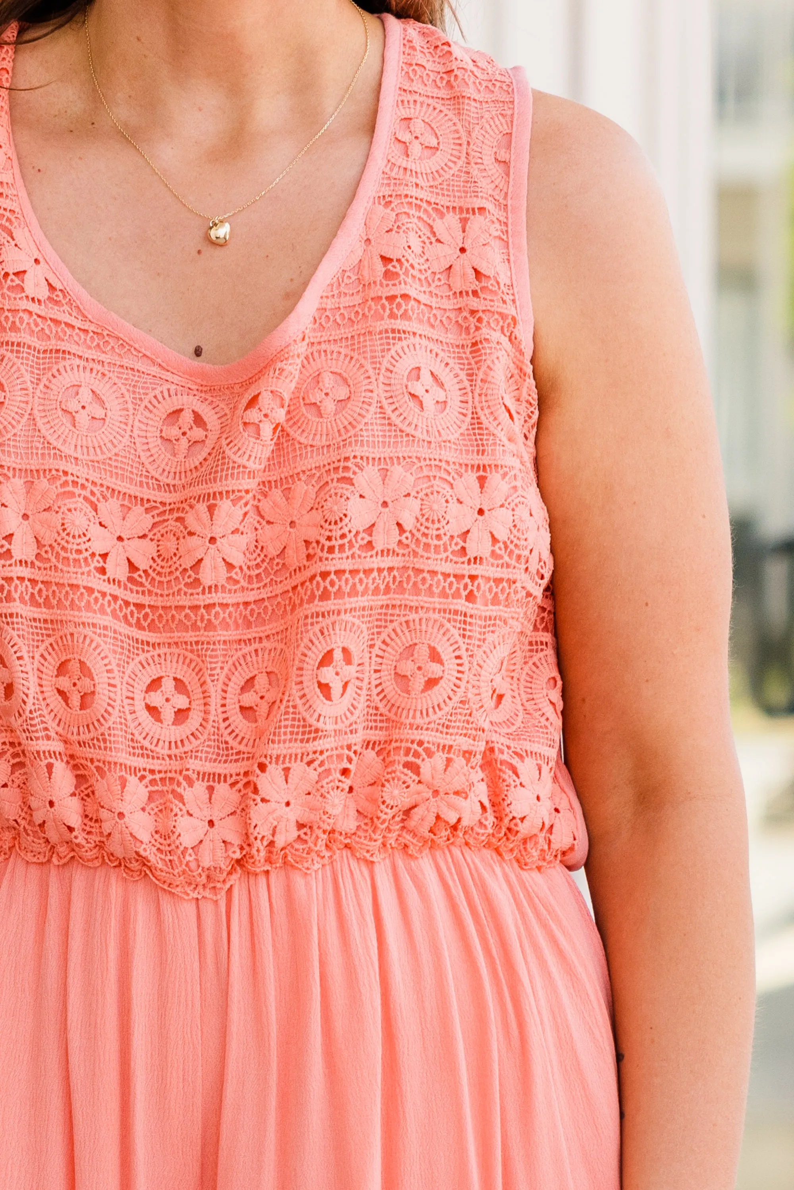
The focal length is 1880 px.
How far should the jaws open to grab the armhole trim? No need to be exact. about 1 cm
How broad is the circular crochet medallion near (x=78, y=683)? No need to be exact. about 6 cm
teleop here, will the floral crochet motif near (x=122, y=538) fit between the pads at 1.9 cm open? no
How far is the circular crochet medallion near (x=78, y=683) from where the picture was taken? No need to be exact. about 101 cm
